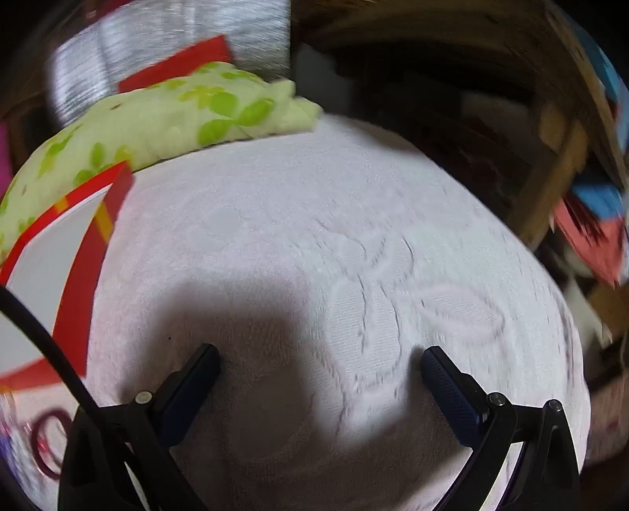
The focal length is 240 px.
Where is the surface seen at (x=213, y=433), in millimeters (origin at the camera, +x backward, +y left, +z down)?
(-82, 46, 69)

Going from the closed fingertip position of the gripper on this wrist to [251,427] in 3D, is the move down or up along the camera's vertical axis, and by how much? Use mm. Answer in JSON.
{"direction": "down", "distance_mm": 28}

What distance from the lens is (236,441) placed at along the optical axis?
0.081 m

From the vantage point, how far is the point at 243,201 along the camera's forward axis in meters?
0.194

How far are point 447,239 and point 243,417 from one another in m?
0.175

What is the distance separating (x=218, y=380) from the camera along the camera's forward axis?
3.93 inches

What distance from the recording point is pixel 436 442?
3.10 inches

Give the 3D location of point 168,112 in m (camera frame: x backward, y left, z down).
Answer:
(-0.208, 0.190, -0.208)

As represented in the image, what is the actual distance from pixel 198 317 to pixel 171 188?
0.184 m

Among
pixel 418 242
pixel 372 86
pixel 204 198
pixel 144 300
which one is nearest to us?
pixel 144 300

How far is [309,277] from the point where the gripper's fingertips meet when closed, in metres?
0.038

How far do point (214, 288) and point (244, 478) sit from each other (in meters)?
0.105

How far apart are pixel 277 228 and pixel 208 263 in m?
0.054

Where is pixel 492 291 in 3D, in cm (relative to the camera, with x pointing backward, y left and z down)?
(-13.3, -11.7, 1.0)

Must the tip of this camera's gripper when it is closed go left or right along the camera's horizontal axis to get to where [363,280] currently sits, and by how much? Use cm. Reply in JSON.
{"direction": "right", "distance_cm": 2.5}

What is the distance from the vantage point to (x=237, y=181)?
21.8cm

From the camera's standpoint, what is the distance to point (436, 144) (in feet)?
1.698

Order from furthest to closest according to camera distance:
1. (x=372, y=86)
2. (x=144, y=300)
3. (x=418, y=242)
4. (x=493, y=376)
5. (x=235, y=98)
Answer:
(x=372, y=86), (x=235, y=98), (x=418, y=242), (x=144, y=300), (x=493, y=376)

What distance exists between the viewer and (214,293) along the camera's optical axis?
133mm

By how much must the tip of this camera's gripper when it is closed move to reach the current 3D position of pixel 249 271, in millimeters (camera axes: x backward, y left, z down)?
(-14, 43, -40)

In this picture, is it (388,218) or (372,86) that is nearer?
(388,218)

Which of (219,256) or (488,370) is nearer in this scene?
(488,370)

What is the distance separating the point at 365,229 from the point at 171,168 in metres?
0.276

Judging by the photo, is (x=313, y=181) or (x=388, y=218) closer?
(x=388, y=218)

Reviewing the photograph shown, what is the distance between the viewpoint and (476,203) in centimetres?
20.5

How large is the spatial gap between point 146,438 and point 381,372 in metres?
0.098

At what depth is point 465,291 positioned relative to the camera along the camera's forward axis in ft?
0.436
